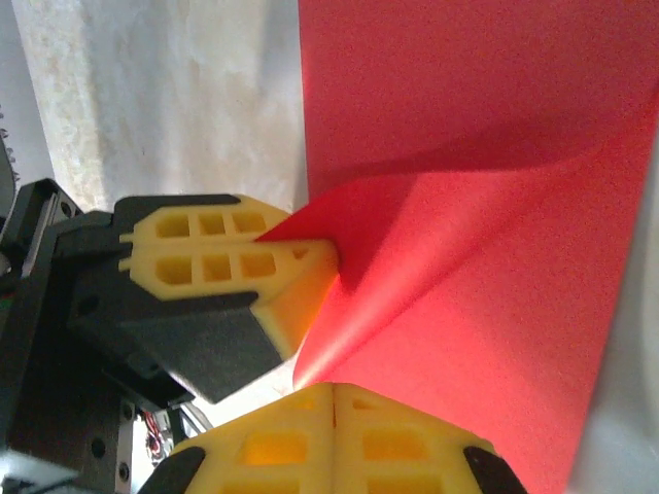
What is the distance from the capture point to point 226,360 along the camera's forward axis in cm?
12.2

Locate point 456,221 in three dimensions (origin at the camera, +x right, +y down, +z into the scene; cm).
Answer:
(3.1, -0.7, 10.0)

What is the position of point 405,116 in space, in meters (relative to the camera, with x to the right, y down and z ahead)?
(0.020, -0.036, 0.109)

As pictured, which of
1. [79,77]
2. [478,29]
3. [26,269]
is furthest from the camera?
[79,77]

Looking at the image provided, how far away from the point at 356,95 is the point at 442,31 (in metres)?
0.031

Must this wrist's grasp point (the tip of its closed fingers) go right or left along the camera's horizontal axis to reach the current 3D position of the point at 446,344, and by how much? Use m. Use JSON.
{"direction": "right", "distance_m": 0.033}

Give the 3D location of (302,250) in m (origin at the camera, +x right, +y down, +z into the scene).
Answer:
(-0.009, 0.000, 0.127)

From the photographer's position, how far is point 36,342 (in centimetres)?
9.7

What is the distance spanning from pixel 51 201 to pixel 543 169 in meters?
0.158

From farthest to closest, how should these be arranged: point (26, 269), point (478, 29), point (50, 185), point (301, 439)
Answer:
point (50, 185) > point (26, 269) > point (478, 29) > point (301, 439)

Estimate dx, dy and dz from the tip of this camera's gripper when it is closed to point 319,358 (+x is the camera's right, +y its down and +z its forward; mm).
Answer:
(-5, 6, 63)

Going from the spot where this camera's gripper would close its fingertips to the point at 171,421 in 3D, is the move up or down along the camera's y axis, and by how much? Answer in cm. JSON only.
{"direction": "down", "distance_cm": 12.0}

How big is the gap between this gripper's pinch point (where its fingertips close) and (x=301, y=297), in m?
0.038

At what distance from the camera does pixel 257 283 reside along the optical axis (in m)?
0.115

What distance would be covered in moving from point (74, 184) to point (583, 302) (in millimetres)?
530

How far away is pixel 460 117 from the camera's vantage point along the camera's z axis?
98mm

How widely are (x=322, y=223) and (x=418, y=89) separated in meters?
0.048

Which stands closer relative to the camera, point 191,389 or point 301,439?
point 301,439

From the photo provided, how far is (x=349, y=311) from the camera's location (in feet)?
0.447

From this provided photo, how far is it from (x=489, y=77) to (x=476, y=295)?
5.3 centimetres

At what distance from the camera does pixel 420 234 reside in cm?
10.9

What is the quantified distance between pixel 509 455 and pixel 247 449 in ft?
0.259

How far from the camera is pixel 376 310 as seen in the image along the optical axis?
12.9 centimetres

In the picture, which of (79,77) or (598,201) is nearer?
(598,201)

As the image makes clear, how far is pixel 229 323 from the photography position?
110 mm

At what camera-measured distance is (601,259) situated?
8.2cm

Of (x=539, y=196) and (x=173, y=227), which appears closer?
(x=539, y=196)
